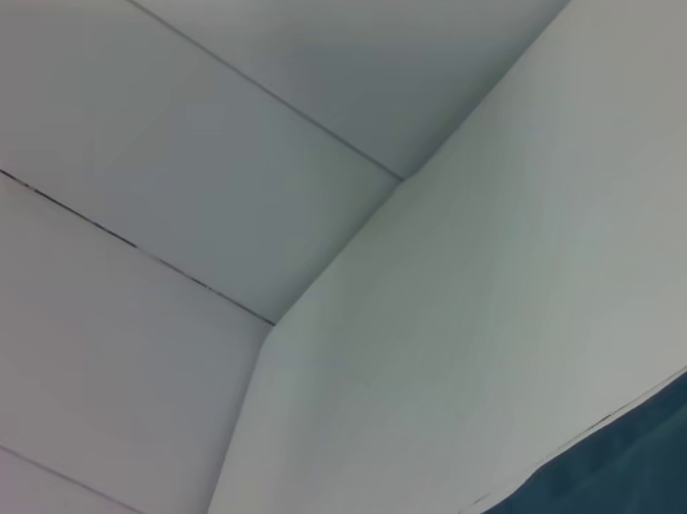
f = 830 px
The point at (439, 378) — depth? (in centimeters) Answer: 70.1 cm
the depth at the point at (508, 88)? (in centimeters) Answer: 95.2 cm
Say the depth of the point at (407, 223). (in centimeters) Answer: 101.1 cm
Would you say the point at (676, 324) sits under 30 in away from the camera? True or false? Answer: True
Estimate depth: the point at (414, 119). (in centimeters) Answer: 105.4 cm
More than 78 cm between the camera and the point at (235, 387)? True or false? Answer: True
